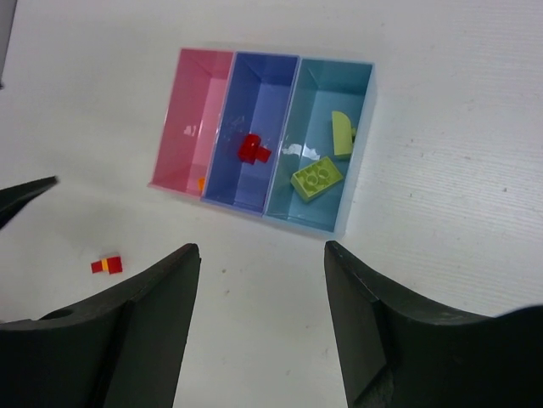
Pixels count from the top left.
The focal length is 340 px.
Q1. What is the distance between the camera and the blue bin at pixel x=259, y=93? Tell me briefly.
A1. Approximately 16.6in.

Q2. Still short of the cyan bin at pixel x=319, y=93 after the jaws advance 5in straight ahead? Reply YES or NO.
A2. YES.

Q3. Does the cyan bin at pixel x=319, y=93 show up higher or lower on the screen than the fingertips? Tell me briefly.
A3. In the picture, the cyan bin at pixel x=319, y=93 appears higher than the fingertips.

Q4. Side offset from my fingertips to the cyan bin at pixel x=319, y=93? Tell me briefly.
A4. 2.4in to the right, more or less.

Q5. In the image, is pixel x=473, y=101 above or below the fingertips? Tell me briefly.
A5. In the image, pixel x=473, y=101 is above the fingertips.

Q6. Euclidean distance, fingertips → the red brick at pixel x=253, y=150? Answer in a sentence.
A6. That's about 10.8in.

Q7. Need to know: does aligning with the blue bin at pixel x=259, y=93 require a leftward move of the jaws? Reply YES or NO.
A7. YES.

